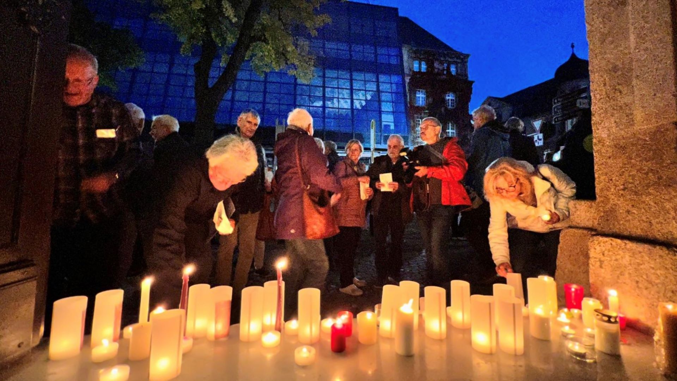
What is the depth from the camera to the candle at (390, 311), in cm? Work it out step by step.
Edges: (393, 285), (386, 337)
True size parallel to the image plane ≈ 30.3 cm
Apparent size = √((393 − 386)² + (337 − 285)²) = 52 px
Focal length ≈ 320 px
Depth = focal length × true size ÷ apparent size = 320 × 30.3 ÷ 52 = 186.5 cm
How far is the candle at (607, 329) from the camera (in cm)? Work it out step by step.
Edges: (607, 309), (607, 354)
True size parallel to the image plane ≈ 22.6 cm
Apparent size = 354 − 309 = 45 px
Depth = focal length × true size ÷ apparent size = 320 × 22.6 ÷ 45 = 160.7 cm
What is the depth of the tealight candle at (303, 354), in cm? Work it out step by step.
Edges: (294, 355), (315, 355)
True size parallel to the image plane ≈ 10.2 cm
Apparent size = 315 − 294 = 21 px
Depth = focal length × true size ÷ apparent size = 320 × 10.2 ÷ 21 = 155.4 cm
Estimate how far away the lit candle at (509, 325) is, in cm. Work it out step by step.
Edges: (508, 296), (511, 354)
True size parallel to the image plane ≈ 28.9 cm
Apparent size = √((511 − 508)² + (354 − 296)²) = 58 px
Depth = focal length × true size ÷ apparent size = 320 × 28.9 ÷ 58 = 159.4 cm
